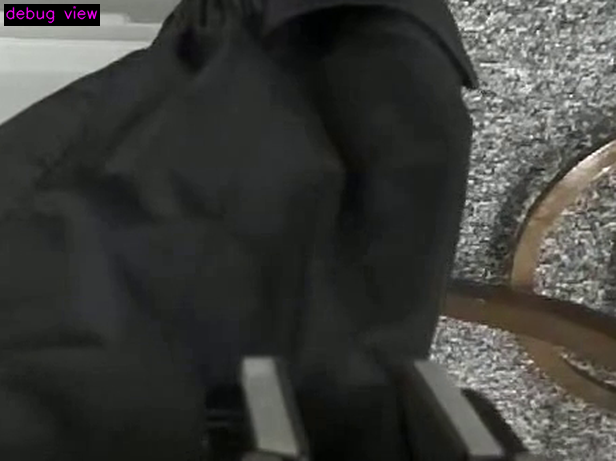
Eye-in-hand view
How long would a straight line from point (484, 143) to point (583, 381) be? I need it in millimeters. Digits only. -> 226
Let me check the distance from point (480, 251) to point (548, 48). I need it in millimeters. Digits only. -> 186
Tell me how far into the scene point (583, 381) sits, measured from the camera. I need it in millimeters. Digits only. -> 860
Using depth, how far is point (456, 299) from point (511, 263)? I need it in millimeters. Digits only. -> 53
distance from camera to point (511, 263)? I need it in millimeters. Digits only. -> 819
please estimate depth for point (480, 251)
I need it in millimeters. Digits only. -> 888
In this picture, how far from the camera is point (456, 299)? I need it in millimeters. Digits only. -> 823
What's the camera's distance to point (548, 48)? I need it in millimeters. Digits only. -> 813
